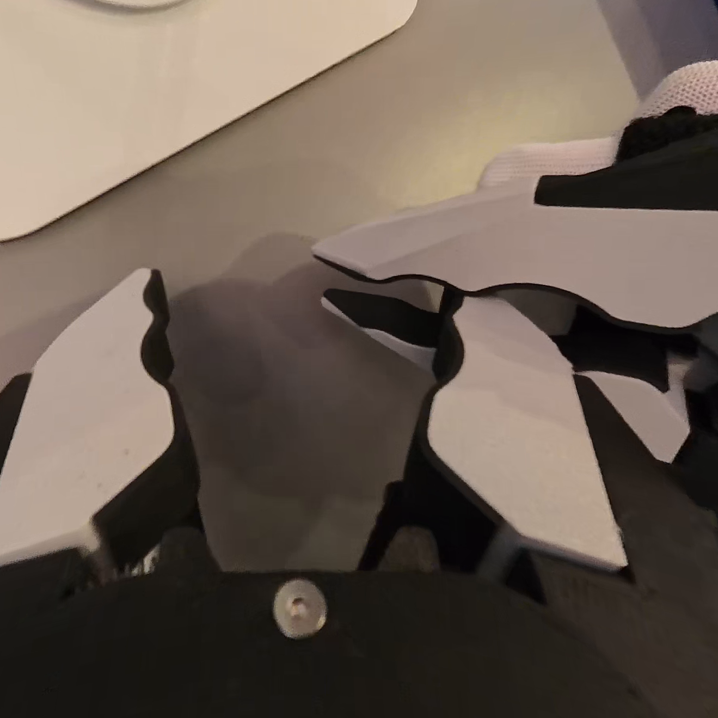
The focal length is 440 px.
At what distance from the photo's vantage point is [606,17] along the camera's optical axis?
254mm

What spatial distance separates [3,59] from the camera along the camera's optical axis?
11.0cm

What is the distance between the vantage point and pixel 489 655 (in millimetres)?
52

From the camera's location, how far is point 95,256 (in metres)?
0.133

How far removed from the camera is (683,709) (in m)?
0.055

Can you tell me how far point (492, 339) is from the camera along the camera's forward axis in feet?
0.327

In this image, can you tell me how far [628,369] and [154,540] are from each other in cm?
10.8

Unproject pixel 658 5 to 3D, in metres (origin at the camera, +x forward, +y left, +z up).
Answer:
(0.279, -0.187, 0.228)

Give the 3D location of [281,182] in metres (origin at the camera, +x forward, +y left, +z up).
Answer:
(0.163, 0.033, 0.072)

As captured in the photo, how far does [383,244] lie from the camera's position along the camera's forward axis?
0.116m

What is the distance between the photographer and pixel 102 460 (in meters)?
0.067

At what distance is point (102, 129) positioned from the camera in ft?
0.413

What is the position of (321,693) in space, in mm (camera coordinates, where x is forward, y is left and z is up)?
(48, 5, -32)

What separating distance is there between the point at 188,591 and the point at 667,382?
10.9 centimetres
